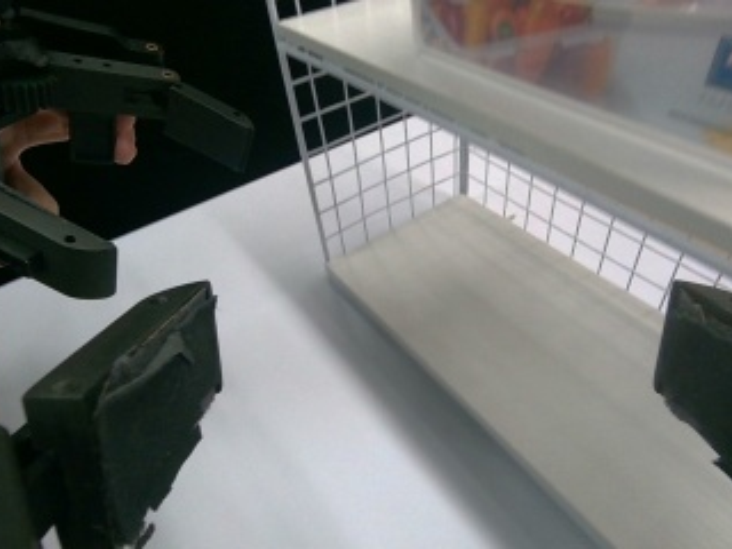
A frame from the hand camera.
In the real scene, the point at (433, 335) and the point at (184, 220) are separated by 302 millimeters, point to point.
In the real scene, the point at (625, 422) and the point at (266, 264) are separated by 307 millimeters, point to point.
In the real scene, the point at (115, 145) and the point at (607, 60) are separated by 204 millimeters, point to point.
From the viewpoint of this photo, the point at (607, 60) is 148 millimeters away.
The distance from the camera to the point at (625, 422) is 278 millimeters.
